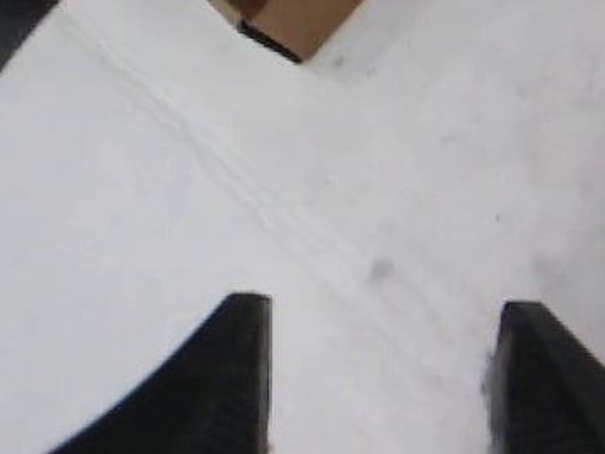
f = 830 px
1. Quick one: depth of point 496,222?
It's roughly 25.3 cm from the lens.
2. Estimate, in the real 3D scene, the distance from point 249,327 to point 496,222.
Roughly 16.2 cm in a straight line.
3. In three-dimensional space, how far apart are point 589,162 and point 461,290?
About 5.5 cm.
